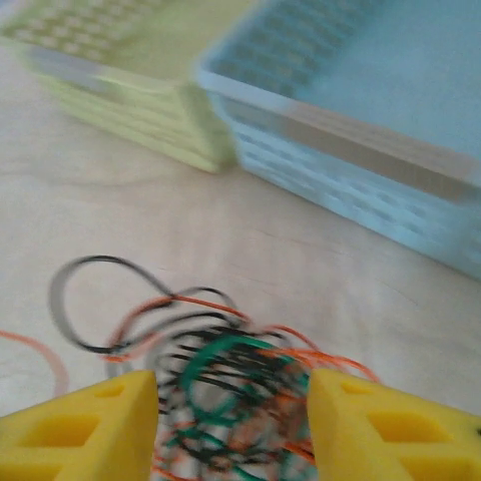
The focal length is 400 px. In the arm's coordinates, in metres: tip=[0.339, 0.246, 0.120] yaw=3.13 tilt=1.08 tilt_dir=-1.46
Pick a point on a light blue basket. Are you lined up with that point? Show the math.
Light blue basket: pixel (352, 100)
Going straight down, the gripper lands at: (280, 446)
Gap right in the image: about 0.069 m
Gap up in the image: about 0.217 m
Image right, in the arm's axes = (cos(yaw), sin(yaw)) = (cos(3.13), sin(3.13)) = (-1.000, 0.012)
Image up, in the arm's axes = (-sin(yaw), cos(yaw)) = (-0.012, -1.000)
Move = gap right * image right + gap up * image up = 0.069 * (-1.000, 0.012) + 0.217 * (-0.012, -1.000) = (-0.072, -0.216) m
New position = tip + move = (0.339, 0.246) + (-0.072, -0.216) = (0.267, 0.030) m
Length of the move = sqrt((-0.072)^2 + (-0.216)^2) = 0.228 m
Lined up (within 0.02 m)? 0.228 >= 0.02, so no
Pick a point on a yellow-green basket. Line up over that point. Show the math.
Yellow-green basket: pixel (120, 42)
Going straight down, the gripper lands at: (280, 446)
Gap right in the image: about -0.126 m
Gap up in the image: about 0.358 m
Image right, in the arm's axes = (cos(yaw), sin(yaw)) = (cos(3.13), sin(3.13)) = (-1.000, 0.012)
Image up, in the arm's axes = (-sin(yaw), cos(yaw)) = (-0.012, -1.000)
Move = gap right * image right + gap up * image up = -0.126 * (-1.000, 0.012) + 0.358 * (-0.012, -1.000) = (0.122, -0.360) m
New position = tip + move = (0.339, 0.246) + (0.122, -0.360) = (0.461, -0.114) m
Length of the move = sqrt(0.122^2 + (-0.360)^2) = 0.380 m
Lined up to begin with (within 0.02 m)? 0.380 >= 0.02, so no
